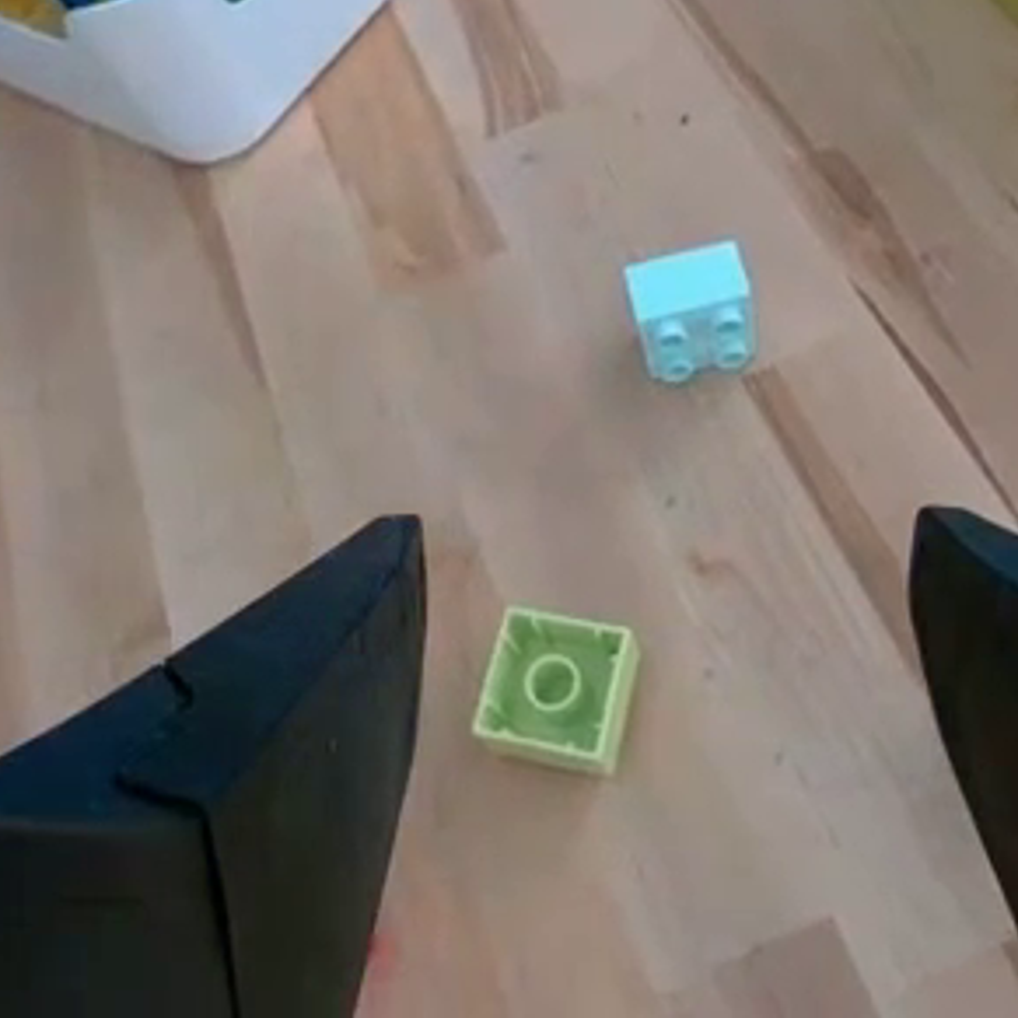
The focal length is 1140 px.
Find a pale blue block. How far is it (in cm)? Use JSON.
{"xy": [687, 285], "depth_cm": 31.2}
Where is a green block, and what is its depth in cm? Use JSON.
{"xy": [564, 662], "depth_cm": 27.3}
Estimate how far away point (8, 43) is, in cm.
40.7
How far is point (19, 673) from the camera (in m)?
0.32
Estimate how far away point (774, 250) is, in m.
0.35
